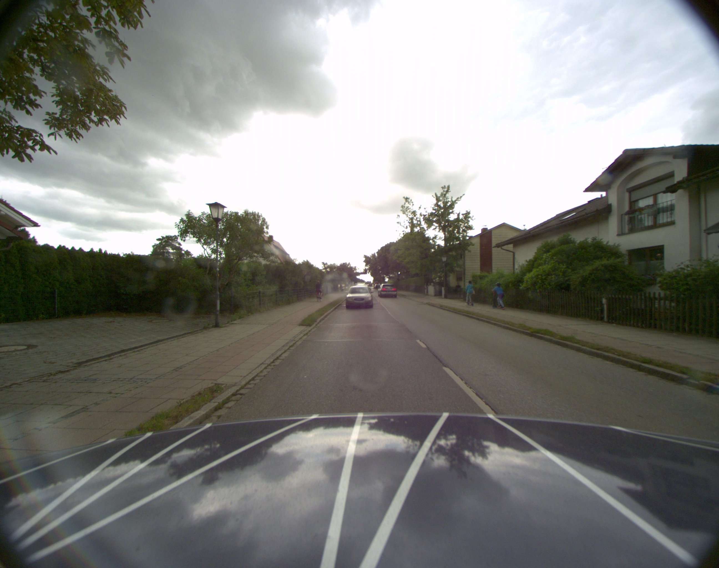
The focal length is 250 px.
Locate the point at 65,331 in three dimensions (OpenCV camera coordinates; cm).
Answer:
(-887, 134, 758)

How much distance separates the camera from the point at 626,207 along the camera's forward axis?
38.6 ft

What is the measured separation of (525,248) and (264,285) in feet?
63.7

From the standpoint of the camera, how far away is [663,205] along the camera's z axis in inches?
412

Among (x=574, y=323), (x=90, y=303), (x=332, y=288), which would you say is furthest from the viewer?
(x=332, y=288)

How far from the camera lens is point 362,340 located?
24.6 feet

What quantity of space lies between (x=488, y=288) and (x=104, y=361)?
17019 millimetres

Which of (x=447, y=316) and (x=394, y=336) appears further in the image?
(x=447, y=316)

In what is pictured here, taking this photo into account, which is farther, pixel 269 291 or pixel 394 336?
pixel 269 291

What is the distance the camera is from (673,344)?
5.89 m

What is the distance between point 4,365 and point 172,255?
152ft

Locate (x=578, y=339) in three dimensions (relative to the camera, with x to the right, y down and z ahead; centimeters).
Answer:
(587, 141, 681)

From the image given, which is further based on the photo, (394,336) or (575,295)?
(575,295)

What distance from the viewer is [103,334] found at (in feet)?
24.5

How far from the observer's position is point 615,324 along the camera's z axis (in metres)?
7.71

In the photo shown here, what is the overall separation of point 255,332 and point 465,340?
6.69 metres

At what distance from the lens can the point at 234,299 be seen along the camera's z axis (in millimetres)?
11972

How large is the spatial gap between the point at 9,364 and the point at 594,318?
15032 millimetres

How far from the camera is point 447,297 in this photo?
79.8ft

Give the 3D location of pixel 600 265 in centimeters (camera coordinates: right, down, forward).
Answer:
(866, -78, 912)

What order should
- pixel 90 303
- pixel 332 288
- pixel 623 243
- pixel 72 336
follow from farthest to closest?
pixel 332 288, pixel 623 243, pixel 90 303, pixel 72 336

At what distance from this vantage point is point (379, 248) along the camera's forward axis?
72.9m

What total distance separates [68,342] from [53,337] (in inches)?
32.2
